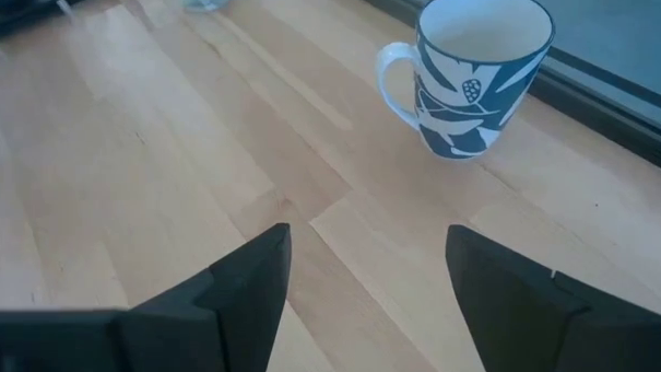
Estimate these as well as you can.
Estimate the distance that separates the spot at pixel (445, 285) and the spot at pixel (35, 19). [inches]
25.6

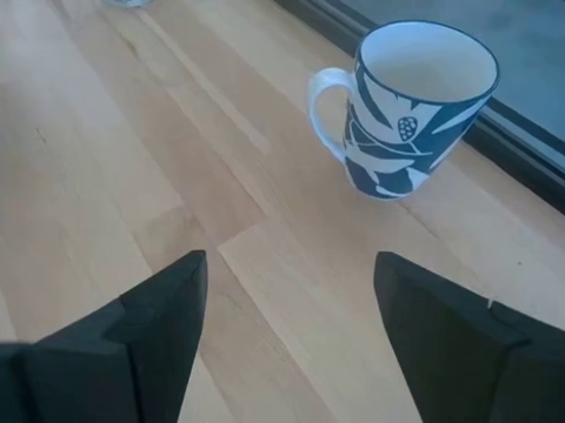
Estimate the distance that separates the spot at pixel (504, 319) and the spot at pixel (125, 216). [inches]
10.8

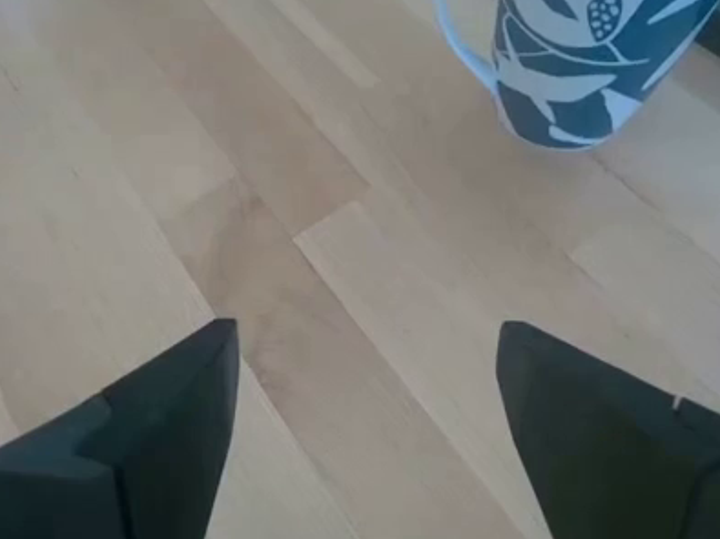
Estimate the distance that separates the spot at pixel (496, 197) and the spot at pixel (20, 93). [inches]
10.6

